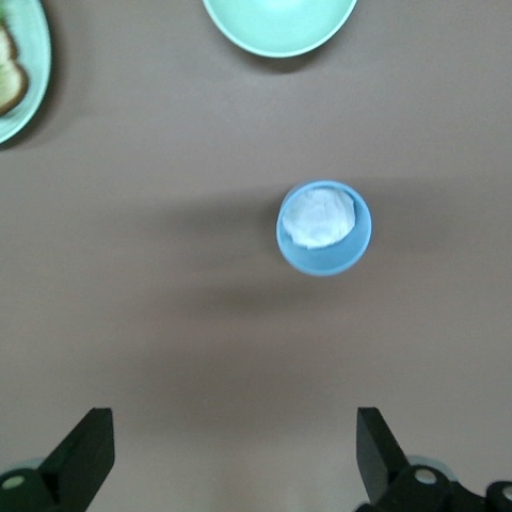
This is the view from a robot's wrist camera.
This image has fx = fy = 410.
> where's the blue cup relative to the fingertips? xyz in m, axes x right, y down, z forward
0.077, -0.062, 0.236
